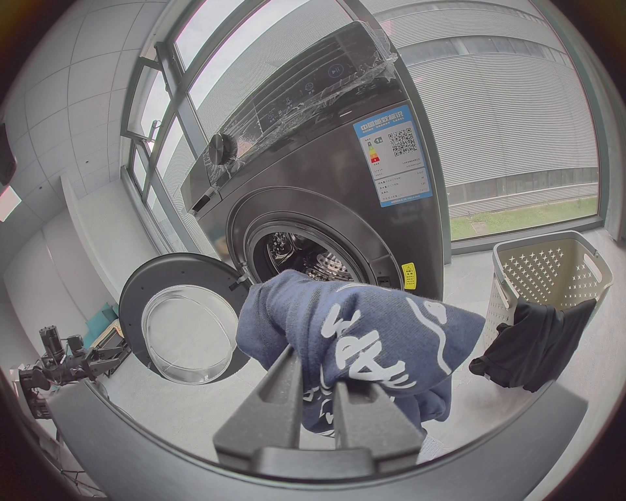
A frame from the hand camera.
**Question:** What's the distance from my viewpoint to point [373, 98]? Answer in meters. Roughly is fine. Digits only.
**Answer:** 0.14

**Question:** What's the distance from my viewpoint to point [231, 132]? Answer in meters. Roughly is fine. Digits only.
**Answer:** 0.24

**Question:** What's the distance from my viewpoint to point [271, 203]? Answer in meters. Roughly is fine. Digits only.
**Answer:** 0.30

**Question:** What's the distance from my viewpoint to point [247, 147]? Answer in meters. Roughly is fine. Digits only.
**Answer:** 0.23

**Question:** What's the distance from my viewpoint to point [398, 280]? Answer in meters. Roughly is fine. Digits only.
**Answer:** 0.27

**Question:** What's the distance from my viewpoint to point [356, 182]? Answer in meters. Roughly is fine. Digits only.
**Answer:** 0.21

